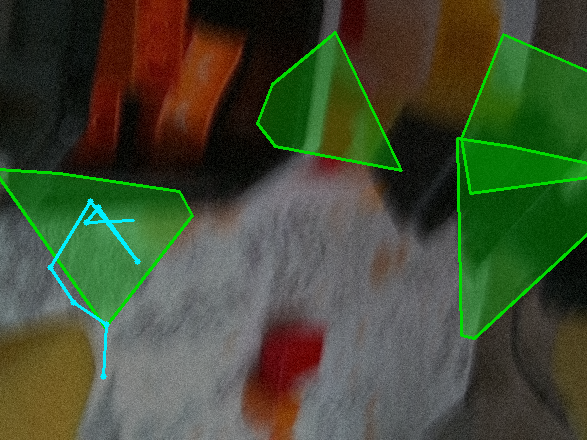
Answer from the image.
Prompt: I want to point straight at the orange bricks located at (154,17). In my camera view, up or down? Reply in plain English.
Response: Up in the wrist-cam view.

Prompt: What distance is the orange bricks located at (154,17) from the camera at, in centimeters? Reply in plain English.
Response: Approximately 22 centimeters.

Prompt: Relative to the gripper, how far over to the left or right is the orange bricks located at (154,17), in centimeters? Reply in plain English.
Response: 8 centimeters left, more or less.

